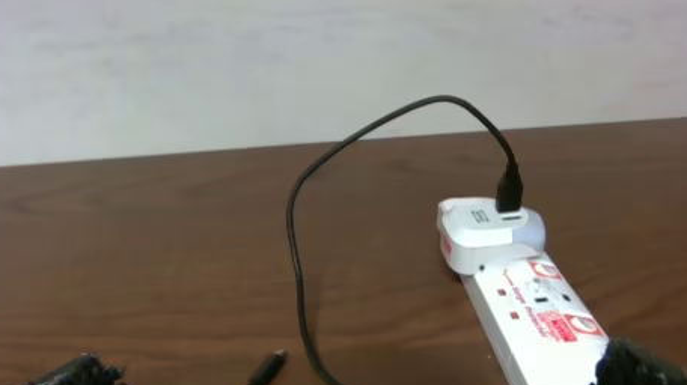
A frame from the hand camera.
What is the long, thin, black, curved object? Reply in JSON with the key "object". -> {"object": "cable"}
What distance separates pixel (650, 330) from the camera? Answer in a sentence. -> From where the picture was taken, pixel (650, 330) is about 12.6 inches away.
I want to know how far the white adapter near (479, 230) is from the camera. Answer in a sentence. -> From where the picture was taken, the white adapter near (479, 230) is about 13.2 inches away.
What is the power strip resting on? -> The power strip is on a brown wooden surface.
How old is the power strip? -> The photo can't show how old the power strip is.
Of the two, pixel (211, 178) and pixel (303, 336), which one is farther back? Answer in a sentence. -> Depth comparison of pixel (211, 178) and pixel (303, 336): the farther is pixel (211, 178).
Would you say the pale wall near (312, 39) or the white power strip near (541, 324) is farther from the camera? Answer in a sentence. -> Of the two, the pale wall near (312, 39) and the white power strip near (541, 324), the farther is the pale wall.
